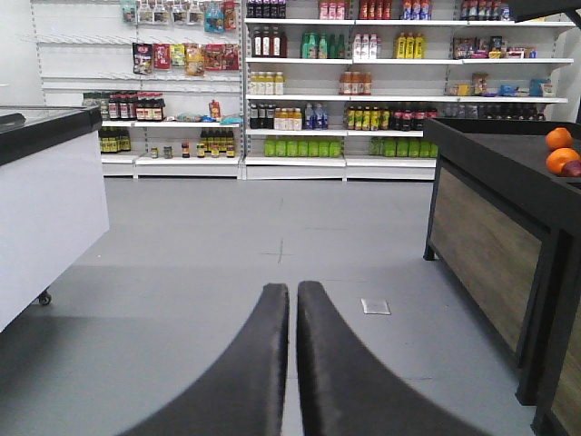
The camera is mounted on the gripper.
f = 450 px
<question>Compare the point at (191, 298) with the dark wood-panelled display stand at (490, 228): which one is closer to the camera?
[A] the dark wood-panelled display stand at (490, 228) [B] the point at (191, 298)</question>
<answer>[A] the dark wood-panelled display stand at (490, 228)</answer>
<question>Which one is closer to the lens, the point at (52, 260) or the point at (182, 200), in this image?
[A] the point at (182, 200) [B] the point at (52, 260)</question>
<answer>[B] the point at (52, 260)</answer>
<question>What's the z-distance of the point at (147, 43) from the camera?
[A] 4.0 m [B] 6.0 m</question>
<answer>[A] 4.0 m</answer>
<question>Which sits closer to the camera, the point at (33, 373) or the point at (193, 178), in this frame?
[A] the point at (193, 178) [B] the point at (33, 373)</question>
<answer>[B] the point at (33, 373)</answer>
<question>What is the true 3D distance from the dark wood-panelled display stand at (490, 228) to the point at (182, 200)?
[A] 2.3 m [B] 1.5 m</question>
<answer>[A] 2.3 m</answer>
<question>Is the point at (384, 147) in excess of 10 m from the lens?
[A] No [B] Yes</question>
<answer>[A] No</answer>
